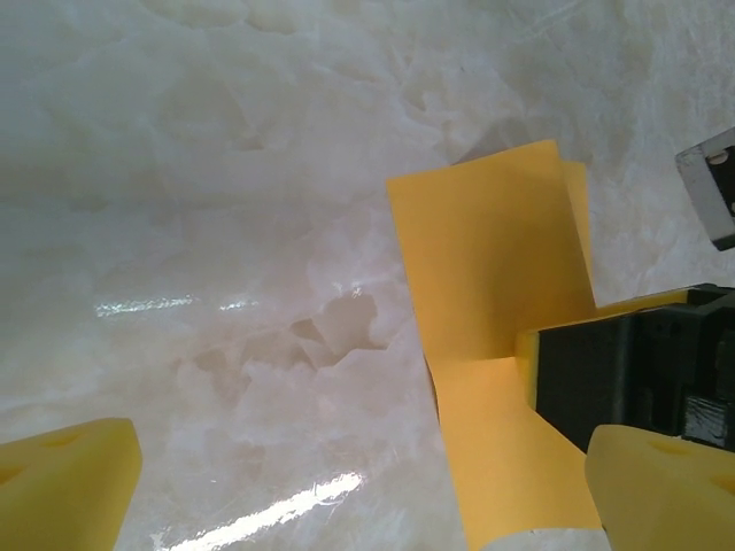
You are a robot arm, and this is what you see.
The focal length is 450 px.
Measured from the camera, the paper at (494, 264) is 228mm away.
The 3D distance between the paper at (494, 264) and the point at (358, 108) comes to 101mm.
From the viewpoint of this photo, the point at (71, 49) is 129mm away.
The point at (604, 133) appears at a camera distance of 312mm.
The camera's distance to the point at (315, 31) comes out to 177mm.
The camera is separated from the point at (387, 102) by 198mm.
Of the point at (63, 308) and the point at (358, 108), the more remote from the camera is the point at (358, 108).
